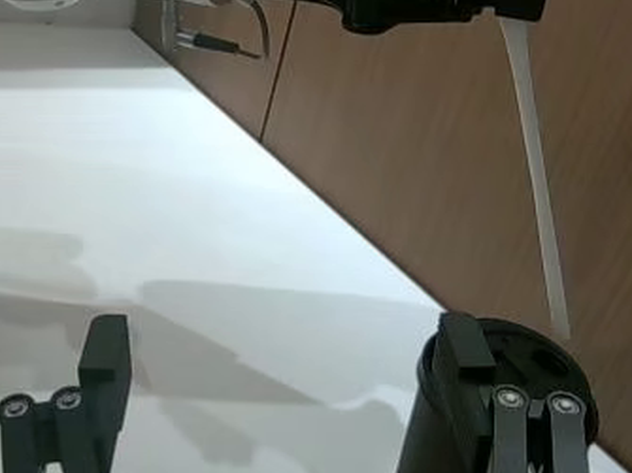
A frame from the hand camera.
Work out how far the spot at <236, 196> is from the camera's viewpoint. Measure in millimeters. 692mm.
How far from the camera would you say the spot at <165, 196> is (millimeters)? 655mm.
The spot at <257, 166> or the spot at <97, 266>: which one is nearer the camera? The spot at <97, 266>.
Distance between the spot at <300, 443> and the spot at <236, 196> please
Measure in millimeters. 296mm.
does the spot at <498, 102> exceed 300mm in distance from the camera Yep.
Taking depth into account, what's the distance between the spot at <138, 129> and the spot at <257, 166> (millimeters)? 132mm.
